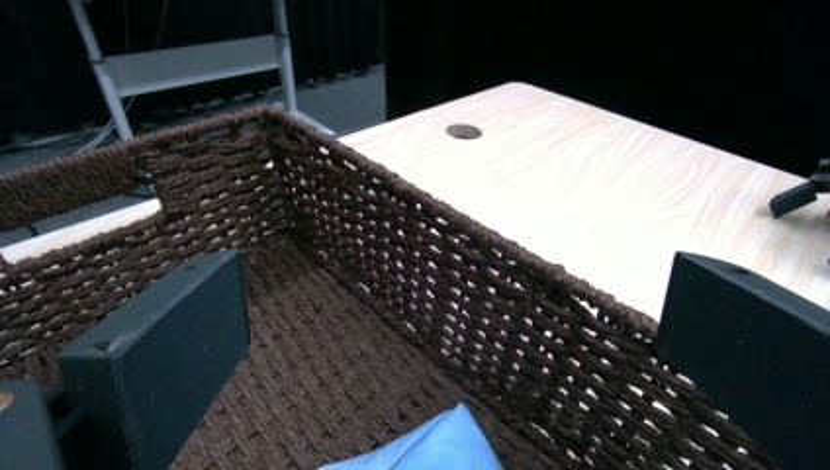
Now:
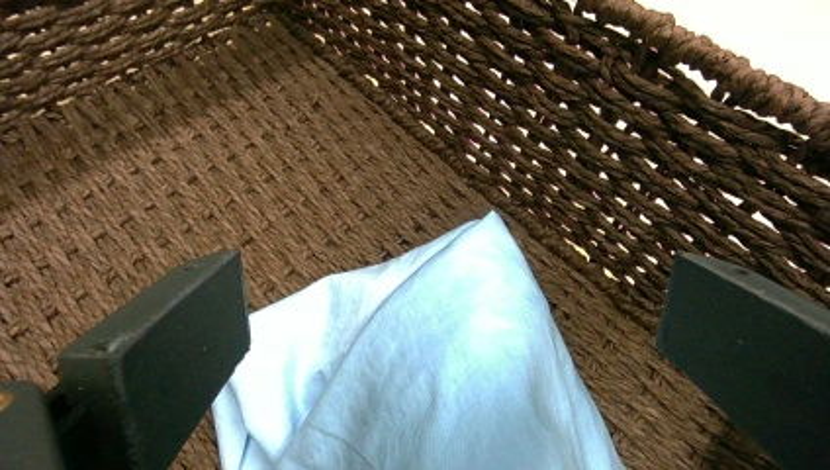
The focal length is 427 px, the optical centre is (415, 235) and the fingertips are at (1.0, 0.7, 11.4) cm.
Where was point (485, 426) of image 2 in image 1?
out of view
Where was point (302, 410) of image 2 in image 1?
out of view
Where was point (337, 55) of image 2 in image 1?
[336, 267]
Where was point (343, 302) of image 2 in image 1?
out of view
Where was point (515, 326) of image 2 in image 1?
out of view
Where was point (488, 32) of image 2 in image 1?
[447, 265]
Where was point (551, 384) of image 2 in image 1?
out of view
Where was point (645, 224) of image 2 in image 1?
[584, 410]
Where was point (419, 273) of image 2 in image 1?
[401, 461]
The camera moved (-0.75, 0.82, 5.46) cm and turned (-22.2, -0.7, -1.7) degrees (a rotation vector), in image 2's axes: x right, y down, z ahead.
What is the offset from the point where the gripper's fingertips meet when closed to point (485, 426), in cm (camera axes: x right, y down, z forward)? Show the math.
Match in image 1: out of view, so can't triangulate
Estimated depth ~ 11.8 cm
Right of the camera = (x - centre x) * depth / focal length = (485 - 415) * 11.8 / 427 = 1.9 cm
Down from the camera = (y - centre y) * depth / focal length = (426 - 235) * 11.8 / 427 = 5.3 cm
From the fingertips = (right, down, depth) - fingertips = (1.9, 5.3, 11.8) - (1.0, 0.7, 11.4) = (0.9, 4.6, 0.4) cm
Would closing now pinch that exact spot? no
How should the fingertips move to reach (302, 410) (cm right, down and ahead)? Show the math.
Match in image 1: out of view, so can't triangulate
Estimated depth ~ 16.0 cm
Right of the camera = (x - centre x) * depth / focal length = (302 - 415) * 16.0 / 427 = -4.2 cm
Down from the camera = (y - centre y) * depth / focal length = (410 - 235) * 16.0 / 427 = 6.6 cm
From the fingertips = (right, down, depth) - fingertips = (-4.2, 6.6, 16.0) - (1.0, 0.7, 11.4) = (-5.2, 5.9, 4.6) cm
Would closing now pinch that exact spot? no
